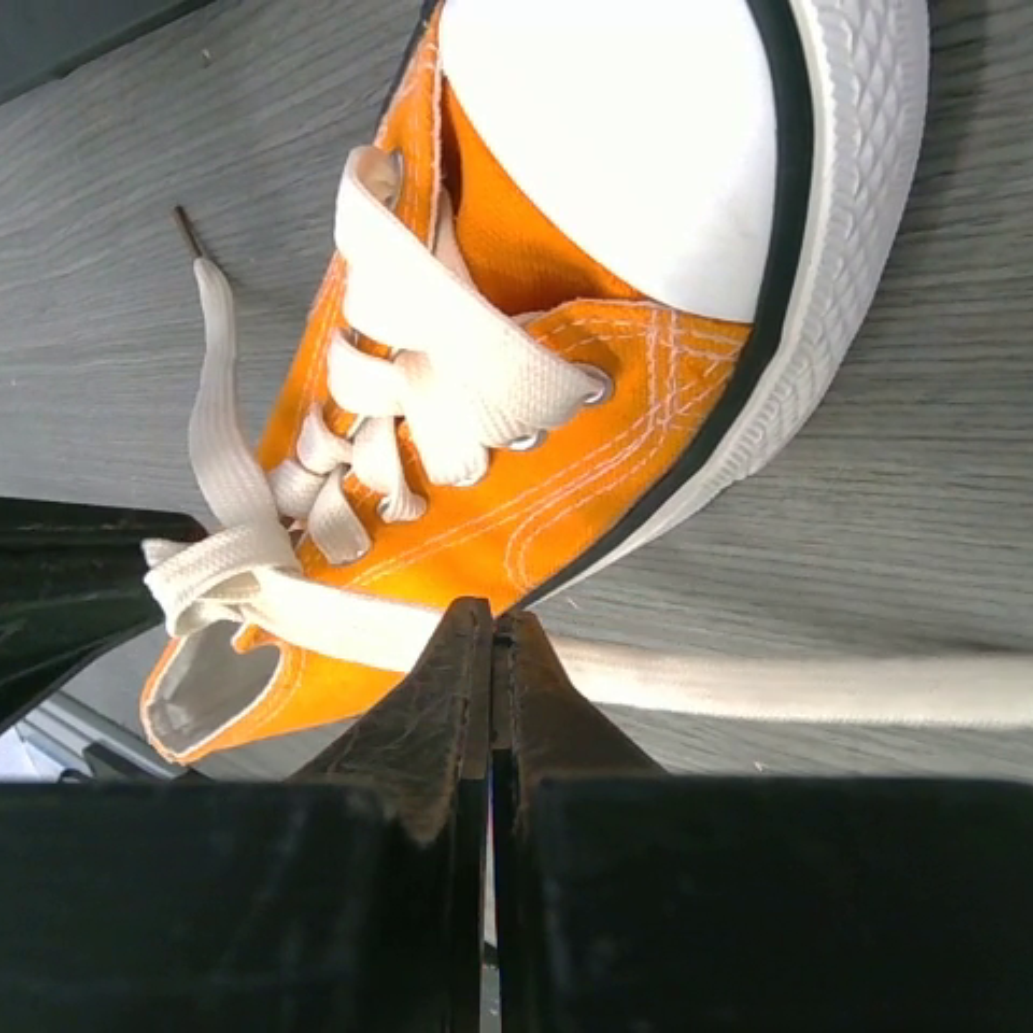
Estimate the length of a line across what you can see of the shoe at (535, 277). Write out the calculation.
Actual size ≈ 13.8 cm
Opposite edges: (198, 477), (926, 46)
Apparent size = √((926 − 198)² + (477 − 46)²) = 846 px
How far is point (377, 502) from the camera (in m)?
0.171
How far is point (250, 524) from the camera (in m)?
0.172
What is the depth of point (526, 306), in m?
0.143
